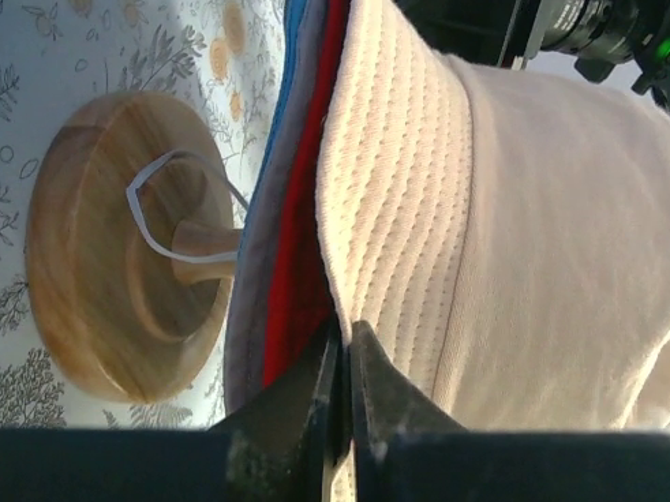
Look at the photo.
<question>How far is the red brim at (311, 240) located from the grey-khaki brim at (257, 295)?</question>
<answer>around 2.1 centimetres</answer>
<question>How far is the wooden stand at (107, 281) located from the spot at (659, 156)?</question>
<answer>around 22.1 centimetres</answer>
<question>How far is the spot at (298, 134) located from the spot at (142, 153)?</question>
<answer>around 12.2 centimetres</answer>
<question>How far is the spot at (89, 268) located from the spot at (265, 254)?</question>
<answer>around 10.1 centimetres</answer>
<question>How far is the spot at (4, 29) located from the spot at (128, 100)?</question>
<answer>around 4.9 centimetres</answer>
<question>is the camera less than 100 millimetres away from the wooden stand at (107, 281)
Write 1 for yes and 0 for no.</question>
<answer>0</answer>
